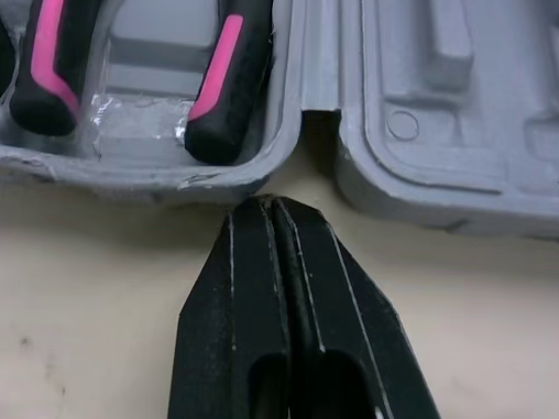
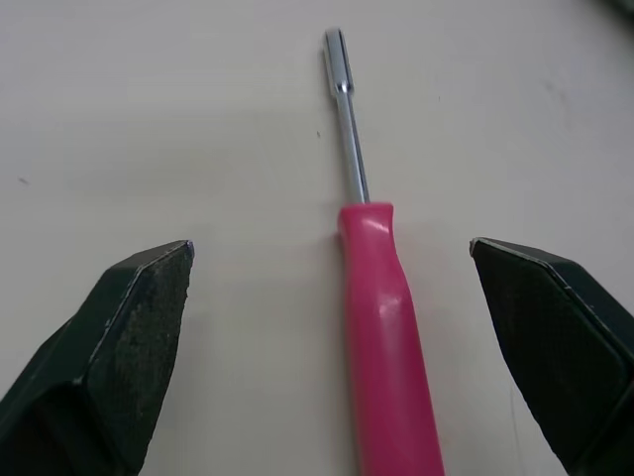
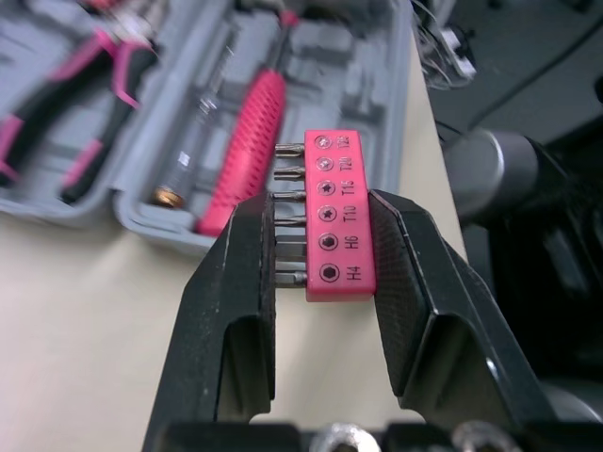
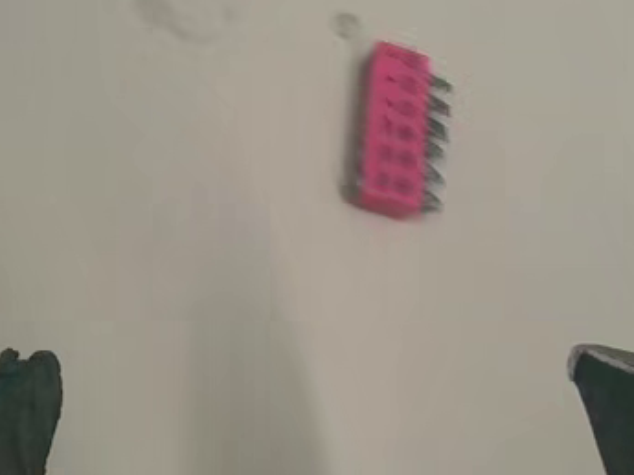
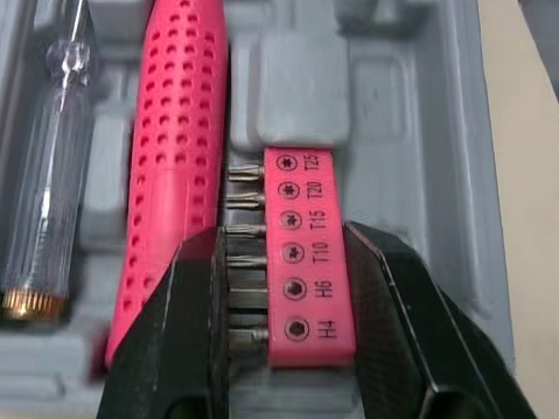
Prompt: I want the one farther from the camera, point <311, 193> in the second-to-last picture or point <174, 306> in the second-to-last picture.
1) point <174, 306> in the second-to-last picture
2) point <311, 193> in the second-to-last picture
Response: 2

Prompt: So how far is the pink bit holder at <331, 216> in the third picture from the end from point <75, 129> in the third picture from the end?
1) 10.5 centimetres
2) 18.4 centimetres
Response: 2

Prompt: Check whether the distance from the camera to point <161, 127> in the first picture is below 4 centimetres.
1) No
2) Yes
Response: 1

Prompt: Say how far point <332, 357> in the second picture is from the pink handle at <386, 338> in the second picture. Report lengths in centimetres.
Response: 2.2 centimetres

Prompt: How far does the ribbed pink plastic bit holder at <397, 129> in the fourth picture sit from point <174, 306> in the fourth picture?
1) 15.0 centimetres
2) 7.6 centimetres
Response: 2

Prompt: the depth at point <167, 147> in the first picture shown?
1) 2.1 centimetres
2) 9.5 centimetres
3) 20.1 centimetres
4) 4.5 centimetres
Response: 2

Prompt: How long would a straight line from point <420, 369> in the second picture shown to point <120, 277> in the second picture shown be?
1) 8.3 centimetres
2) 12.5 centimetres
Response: 1

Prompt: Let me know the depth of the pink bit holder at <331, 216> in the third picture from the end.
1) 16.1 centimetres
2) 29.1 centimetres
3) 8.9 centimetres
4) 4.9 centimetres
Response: 3

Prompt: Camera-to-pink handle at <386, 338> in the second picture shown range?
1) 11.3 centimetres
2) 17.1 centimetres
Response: 1

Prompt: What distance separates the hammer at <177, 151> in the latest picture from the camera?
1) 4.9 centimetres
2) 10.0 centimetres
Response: 2

